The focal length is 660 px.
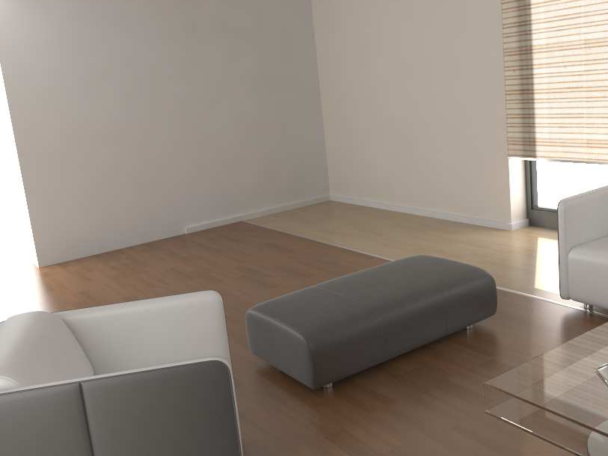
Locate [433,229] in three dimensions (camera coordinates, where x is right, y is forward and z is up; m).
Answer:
(1.19, 6.09, -0.02)

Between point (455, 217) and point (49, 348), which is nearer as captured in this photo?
point (49, 348)

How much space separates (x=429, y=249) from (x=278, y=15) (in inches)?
133

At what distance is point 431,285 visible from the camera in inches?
141

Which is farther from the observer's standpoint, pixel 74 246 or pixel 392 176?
pixel 392 176

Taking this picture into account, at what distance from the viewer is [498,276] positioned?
183 inches

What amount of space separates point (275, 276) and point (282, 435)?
2352mm

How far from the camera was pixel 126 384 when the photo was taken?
210cm

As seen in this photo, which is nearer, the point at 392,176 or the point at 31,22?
the point at 31,22

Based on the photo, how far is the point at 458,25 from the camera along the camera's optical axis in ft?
19.0

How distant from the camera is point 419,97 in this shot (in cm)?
639

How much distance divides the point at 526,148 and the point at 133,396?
427 cm

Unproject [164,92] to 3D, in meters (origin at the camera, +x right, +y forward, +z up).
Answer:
(-1.41, 6.68, 1.38)

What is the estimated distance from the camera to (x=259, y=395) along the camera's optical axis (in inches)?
130

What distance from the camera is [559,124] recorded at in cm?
514

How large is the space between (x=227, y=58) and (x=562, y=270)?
4.41 metres

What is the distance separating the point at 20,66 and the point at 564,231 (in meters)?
4.78

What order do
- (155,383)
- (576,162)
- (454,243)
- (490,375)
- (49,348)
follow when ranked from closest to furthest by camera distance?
(155,383) < (49,348) < (490,375) < (576,162) < (454,243)

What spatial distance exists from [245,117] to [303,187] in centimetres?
111

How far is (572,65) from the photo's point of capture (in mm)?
4939

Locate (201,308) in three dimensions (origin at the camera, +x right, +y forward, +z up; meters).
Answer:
(-0.43, 2.81, -0.34)

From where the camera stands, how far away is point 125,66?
21.1 feet

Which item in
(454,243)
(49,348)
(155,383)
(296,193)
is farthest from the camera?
(296,193)
